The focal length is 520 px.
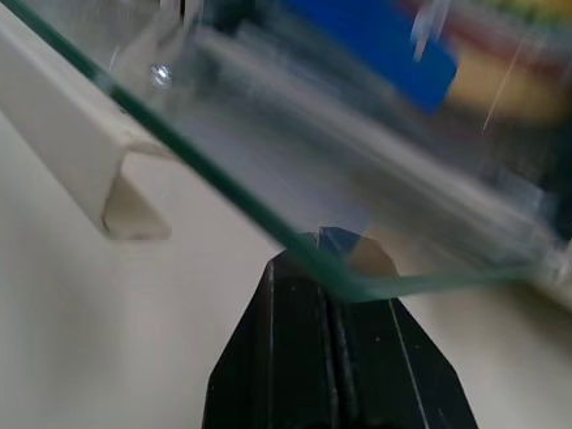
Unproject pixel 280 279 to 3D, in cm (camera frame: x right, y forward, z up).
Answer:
(-0.1, 7.6, -1.0)

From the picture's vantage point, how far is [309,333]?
0.220 feet

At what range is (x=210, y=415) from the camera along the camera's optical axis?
60mm

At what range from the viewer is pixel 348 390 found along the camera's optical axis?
61 millimetres

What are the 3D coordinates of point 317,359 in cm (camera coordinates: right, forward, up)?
(0.4, 6.4, -1.8)

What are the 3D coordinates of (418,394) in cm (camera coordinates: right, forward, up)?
(1.6, 6.1, -2.2)

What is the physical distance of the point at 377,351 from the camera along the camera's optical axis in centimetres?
6.5

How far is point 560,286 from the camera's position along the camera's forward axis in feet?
0.576

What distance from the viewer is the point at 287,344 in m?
0.065

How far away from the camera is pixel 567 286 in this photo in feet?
0.577

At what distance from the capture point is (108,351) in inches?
6.78

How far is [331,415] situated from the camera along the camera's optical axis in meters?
0.059
